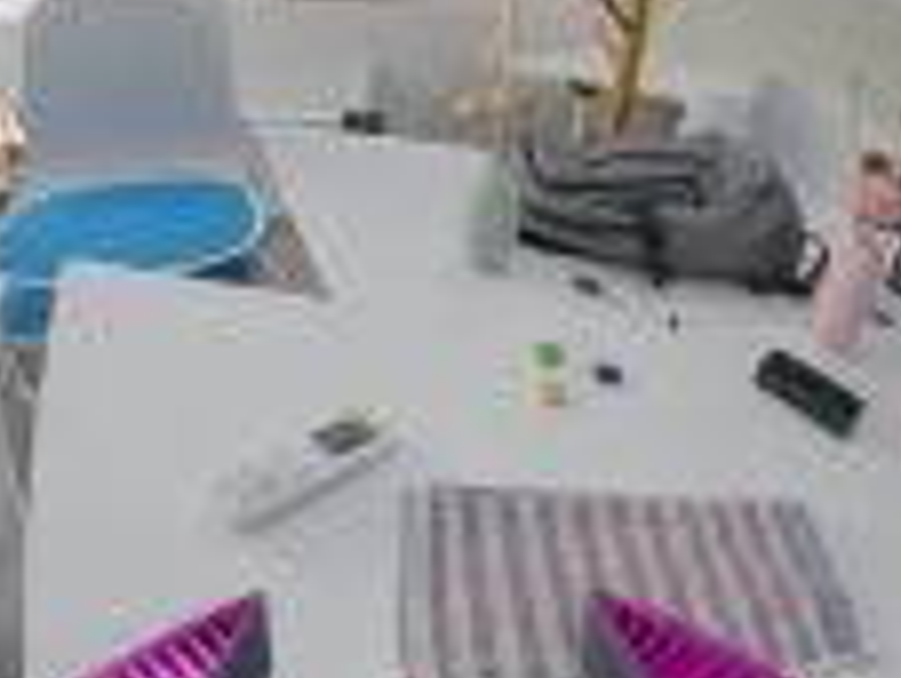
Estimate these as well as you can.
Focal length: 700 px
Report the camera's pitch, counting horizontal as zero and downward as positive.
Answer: approx. 32 degrees
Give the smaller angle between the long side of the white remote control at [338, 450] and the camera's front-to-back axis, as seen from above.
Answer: approx. 34 degrees
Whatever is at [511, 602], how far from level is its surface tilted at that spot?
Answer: approx. 2 degrees
